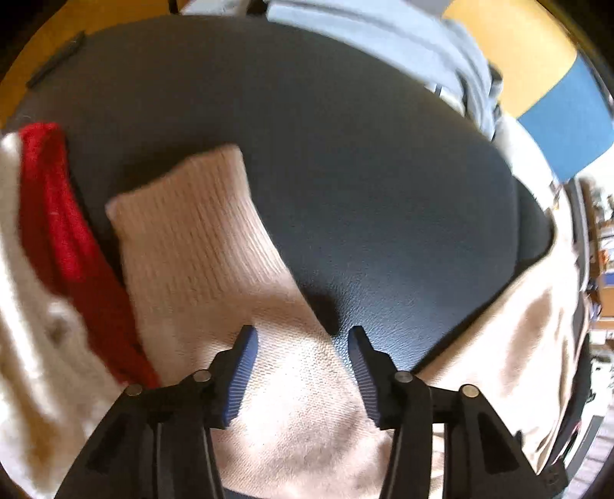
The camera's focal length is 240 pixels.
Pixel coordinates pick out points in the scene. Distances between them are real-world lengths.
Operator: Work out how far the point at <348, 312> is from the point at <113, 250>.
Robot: about 147 millimeters
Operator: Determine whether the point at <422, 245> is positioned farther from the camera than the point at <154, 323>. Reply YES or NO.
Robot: YES
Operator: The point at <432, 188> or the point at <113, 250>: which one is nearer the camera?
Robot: the point at <113, 250>
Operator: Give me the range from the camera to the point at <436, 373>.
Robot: about 122 millimeters
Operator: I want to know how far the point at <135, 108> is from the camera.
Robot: about 121 millimeters
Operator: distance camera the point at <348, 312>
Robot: about 125 millimeters
